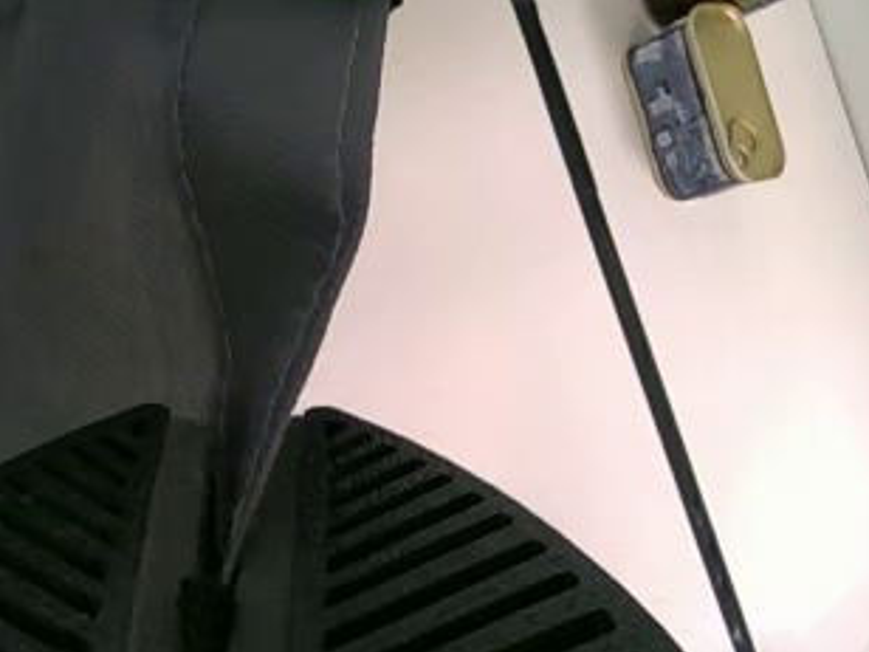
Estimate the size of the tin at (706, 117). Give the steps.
True span ≈ 9.1 cm
Endpoints: (679, 22), (727, 188)
Apparent span = sqrt((727 - 679)^2 + (188 - 22)^2) = 173 px
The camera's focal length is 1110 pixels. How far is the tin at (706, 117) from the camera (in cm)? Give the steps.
Distance = focal length * true span / apparent span = 1110 * 9.1 / 173 = 58.4 cm
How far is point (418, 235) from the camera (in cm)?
50.3
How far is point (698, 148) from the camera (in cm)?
59.0
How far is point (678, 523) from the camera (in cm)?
57.2
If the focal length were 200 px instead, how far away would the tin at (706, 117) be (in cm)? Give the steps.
Distance = focal length * true span / apparent span = 200 * 9.1 / 173 = 10.5 cm
